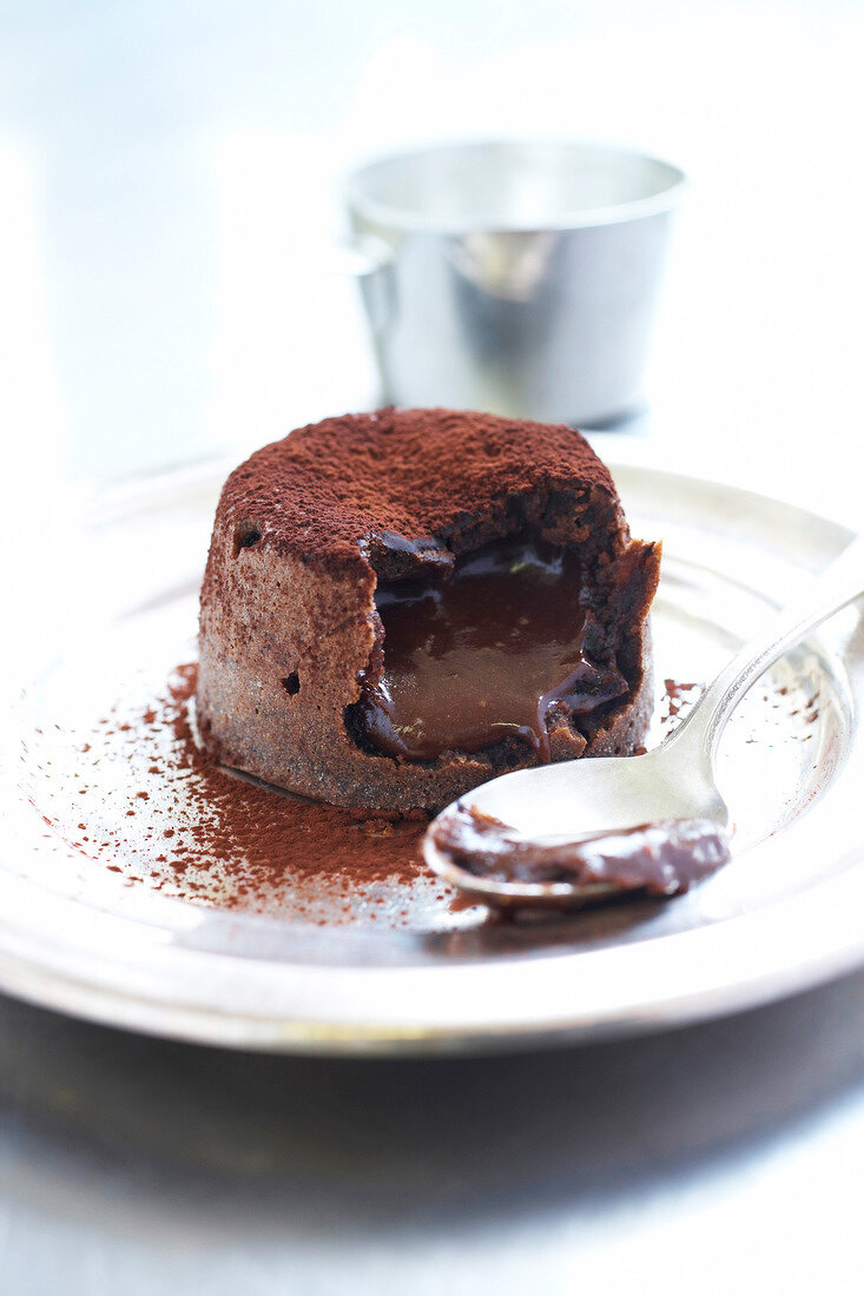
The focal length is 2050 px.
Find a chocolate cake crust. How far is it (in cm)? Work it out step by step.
Pixel: (396, 534)
Edges: (202, 670), (618, 503)
Span in pixels = sqrt((618 - 202)^2 + (670 - 503)^2) = 448 px
Real span: about 7.0 cm
Distance = focal length * real span / span in pixels = 2050 * 7.0 / 448 = 32.0 cm
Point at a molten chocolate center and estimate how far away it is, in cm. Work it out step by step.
Pixel: (481, 655)
Edges: (364, 725), (580, 584)
Span in pixels = sqrt((580 - 364)^2 + (725 - 584)^2) = 258 px
Real span: about 3.9 cm
Distance = focal length * real span / span in pixels = 2050 * 3.9 / 258 = 31.0 cm
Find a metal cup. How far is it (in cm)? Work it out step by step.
Pixel: (514, 275)
Edges: (365, 268), (659, 283)
Span in pixels = sqrt((659 - 365)^2 + (283 - 268)^2) = 294 px
Real span: about 6.2 cm
Distance = focal length * real span / span in pixels = 2050 * 6.2 / 294 = 43.2 cm
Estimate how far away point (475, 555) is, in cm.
32.5
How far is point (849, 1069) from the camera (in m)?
0.26
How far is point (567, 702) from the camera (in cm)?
31.4
